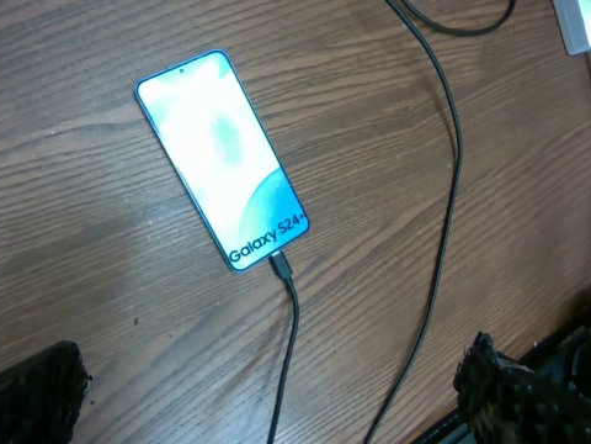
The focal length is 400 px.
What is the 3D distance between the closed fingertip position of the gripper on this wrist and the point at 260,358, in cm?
24.0

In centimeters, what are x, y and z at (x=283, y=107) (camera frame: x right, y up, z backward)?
(-1.0, 9.3, -32.8)

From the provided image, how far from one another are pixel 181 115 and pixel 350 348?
24.0cm

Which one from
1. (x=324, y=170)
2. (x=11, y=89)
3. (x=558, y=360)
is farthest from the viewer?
(x=558, y=360)

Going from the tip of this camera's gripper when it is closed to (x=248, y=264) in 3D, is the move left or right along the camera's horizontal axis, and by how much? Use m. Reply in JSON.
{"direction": "left", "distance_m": 0.032}

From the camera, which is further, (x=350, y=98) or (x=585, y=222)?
(x=585, y=222)

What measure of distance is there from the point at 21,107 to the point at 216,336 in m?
0.208

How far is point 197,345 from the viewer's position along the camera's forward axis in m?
0.302

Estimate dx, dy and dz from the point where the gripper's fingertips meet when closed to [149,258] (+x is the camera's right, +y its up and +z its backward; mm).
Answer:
(-102, 7, -192)

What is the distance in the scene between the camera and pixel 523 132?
442 millimetres

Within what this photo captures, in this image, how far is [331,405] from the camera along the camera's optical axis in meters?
0.349

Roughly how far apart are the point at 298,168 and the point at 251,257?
84mm

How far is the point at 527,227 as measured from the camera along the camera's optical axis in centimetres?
44.6

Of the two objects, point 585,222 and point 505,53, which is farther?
point 585,222

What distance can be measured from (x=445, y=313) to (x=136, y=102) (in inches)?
13.25

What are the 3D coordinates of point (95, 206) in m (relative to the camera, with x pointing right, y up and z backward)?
(-0.139, 0.011, -0.272)

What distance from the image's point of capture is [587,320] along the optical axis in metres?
0.470

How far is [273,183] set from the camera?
0.315 m

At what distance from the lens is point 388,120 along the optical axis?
1.214ft

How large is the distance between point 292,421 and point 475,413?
270 mm

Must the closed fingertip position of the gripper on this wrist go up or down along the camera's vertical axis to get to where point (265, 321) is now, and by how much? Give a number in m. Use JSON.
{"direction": "down", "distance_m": 0.046}

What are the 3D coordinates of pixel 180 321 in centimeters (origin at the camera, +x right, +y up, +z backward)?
(-8.6, -7.4, -29.6)

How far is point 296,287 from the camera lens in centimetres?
33.4

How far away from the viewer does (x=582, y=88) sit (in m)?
0.481

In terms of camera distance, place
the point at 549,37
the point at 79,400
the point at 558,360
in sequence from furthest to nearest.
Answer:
the point at 549,37, the point at 558,360, the point at 79,400

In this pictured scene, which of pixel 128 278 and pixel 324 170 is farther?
pixel 324 170

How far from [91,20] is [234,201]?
16.0 cm
